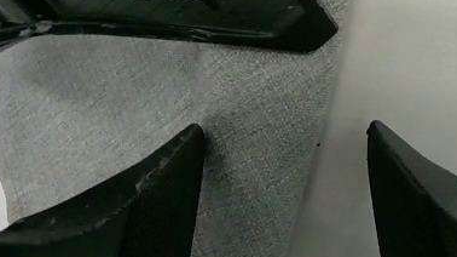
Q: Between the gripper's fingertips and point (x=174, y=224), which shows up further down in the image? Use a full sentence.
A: Point (x=174, y=224) is further down in the image.
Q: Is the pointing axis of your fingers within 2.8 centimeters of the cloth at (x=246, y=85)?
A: yes
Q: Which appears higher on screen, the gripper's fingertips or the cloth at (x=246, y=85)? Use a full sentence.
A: The cloth at (x=246, y=85) is higher in the picture.
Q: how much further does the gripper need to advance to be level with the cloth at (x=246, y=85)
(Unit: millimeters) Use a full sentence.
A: Projected onto the approach axis, the distance from the fingertips to the cloth at (x=246, y=85) comes to 18 millimeters.
